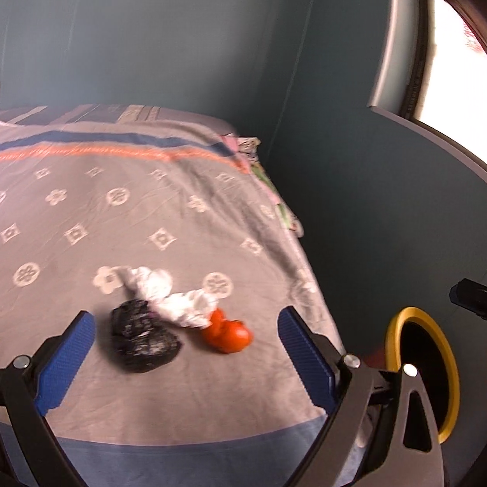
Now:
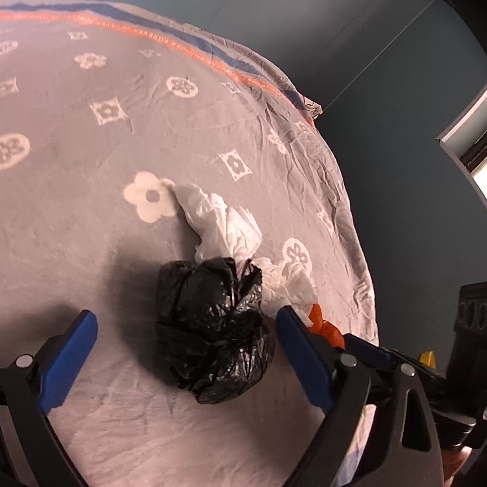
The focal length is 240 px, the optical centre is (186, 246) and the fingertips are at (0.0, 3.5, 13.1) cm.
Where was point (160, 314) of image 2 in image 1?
[112, 334]
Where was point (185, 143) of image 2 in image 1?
[124, 238]
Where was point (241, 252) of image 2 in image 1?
[154, 295]
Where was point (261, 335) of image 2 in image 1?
[163, 334]
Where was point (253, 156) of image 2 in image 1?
[176, 226]
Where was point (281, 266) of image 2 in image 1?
[188, 295]
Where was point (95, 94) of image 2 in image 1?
[66, 224]
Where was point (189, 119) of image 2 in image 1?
[126, 219]
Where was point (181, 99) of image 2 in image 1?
[119, 206]
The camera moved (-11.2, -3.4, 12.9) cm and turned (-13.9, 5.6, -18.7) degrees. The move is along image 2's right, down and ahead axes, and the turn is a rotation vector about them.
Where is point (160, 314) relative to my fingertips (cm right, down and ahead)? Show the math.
Same point in image 1: (112, 334)
Lens distortion: too large to triangulate
Estimated depth ≈ 11.9 cm
Right of the camera = (x − centre x) × depth ÷ focal length = (160 − 186) × 11.9 ÷ 240 = -1.3 cm
Down from the camera = (y − centre y) × depth ÷ focal length = (314 − 246) × 11.9 ÷ 240 = 3.4 cm
Offset = (right, down, depth) − fingertips = (-1.3, 3.4, 11.9) − (0.0, 3.5, 13.1) = (-1.3, -0.1, -1.2) cm
Between the fingers? yes
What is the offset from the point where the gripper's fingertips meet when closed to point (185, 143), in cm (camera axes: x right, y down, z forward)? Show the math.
Same point in image 1: (124, 238)
Lens distortion: small
Without the rotation = (124, 238) rotated by (13.9, -5.6, 18.7) degrees = (111, 152)
Disparity in x = 111 − 185 = -74 px
Pixels from centre = 111 − 186 = -75 px
Depth = (focal length × move right − pixels from centre × move ahead) ÷ disparity = (240 × (-11.2) − (-75) × 12.9) ÷ (-74) = (-2688 − (-967.5)) ÷ (-74) = -1720.5 ÷ (-74) = 23.2 cm
Right of the camera ≈ -0.1 cm
Down from the camera ≈ -10.6 cm
Offset = (right, down, depth) − fingertips = (-0.1, -10.6, 23.2) − (0.0, 3.5, 13.1) = (-0.1, -14.1, 10.1) cm
Between the fingers? no
